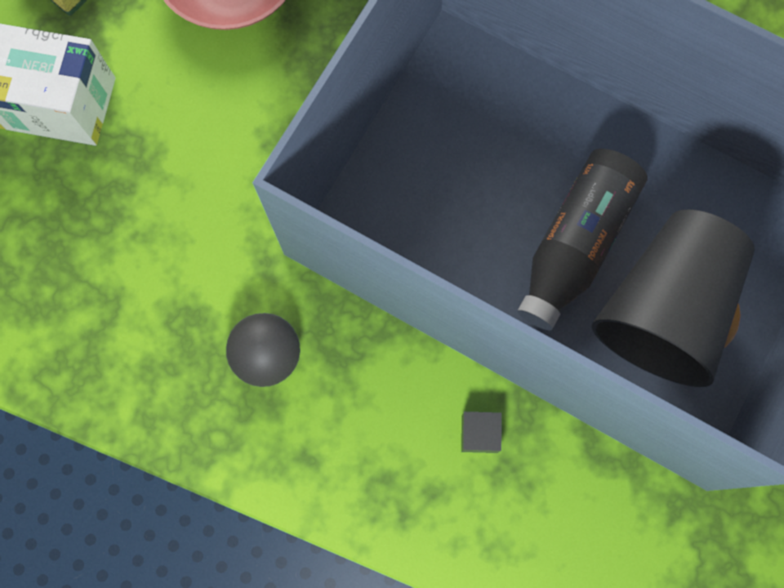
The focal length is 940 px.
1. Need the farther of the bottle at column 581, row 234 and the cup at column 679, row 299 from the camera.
It would be the bottle.
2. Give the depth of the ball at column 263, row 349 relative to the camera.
Its depth is about 696 millimeters.
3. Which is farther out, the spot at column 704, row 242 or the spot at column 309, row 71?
Probably the spot at column 309, row 71.
